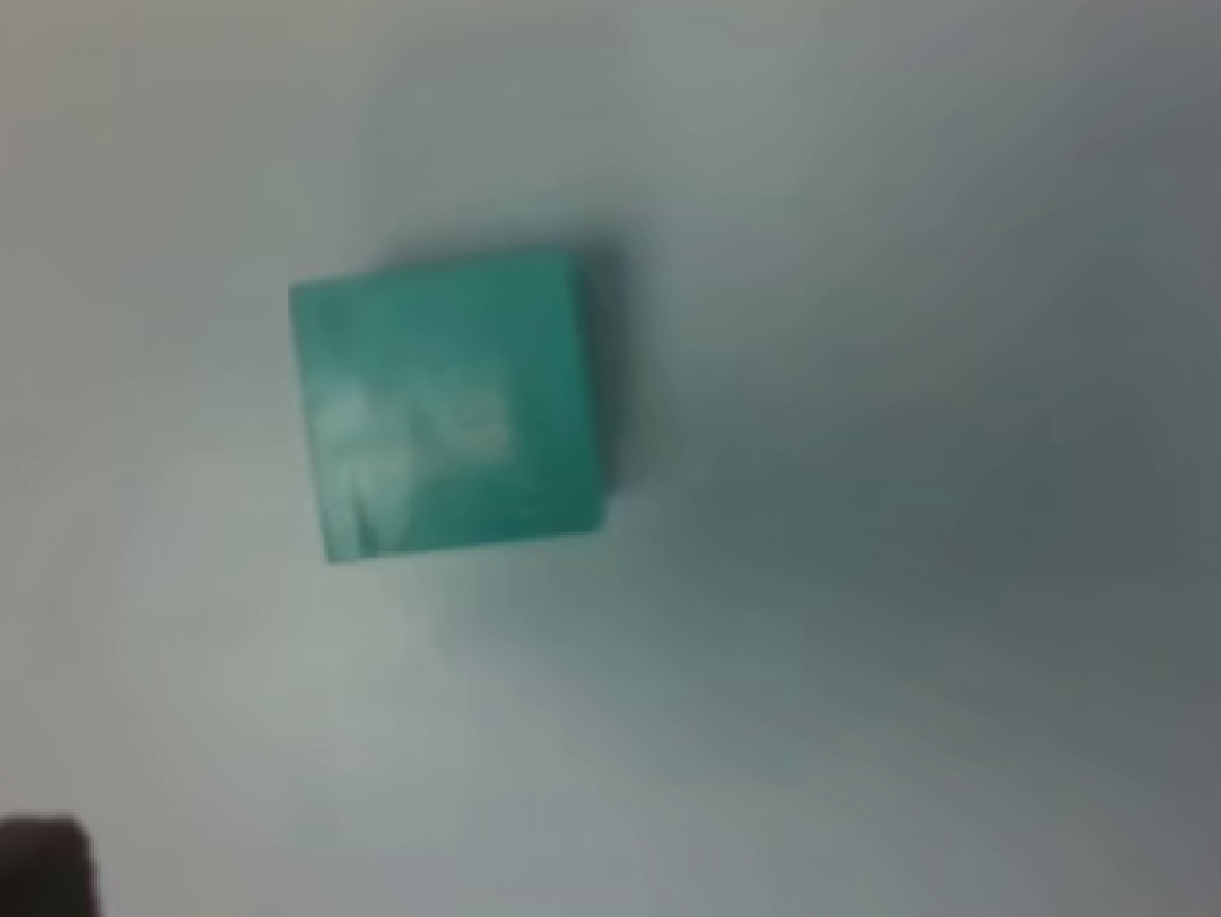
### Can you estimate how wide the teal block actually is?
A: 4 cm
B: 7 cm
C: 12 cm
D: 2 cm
A

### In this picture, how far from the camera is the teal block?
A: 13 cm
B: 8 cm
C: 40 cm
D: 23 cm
D

